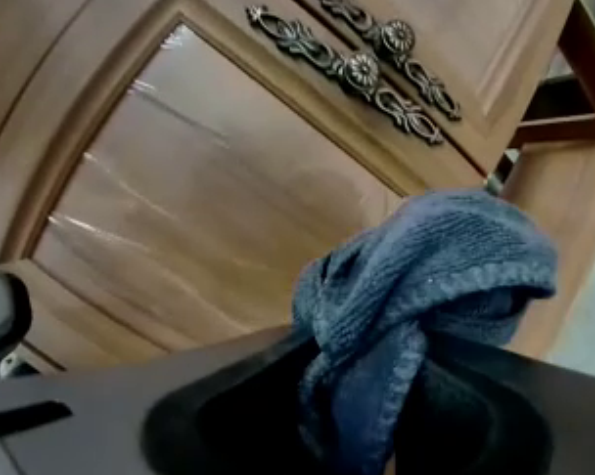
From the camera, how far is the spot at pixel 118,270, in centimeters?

~17.5 cm.

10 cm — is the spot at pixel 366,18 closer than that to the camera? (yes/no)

No.

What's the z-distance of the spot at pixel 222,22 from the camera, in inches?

~5.6 in.

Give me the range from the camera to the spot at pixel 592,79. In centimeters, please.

~24.5 cm.

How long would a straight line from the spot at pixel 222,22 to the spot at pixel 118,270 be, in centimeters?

~15.7 cm.

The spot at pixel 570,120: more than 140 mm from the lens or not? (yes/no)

Yes.

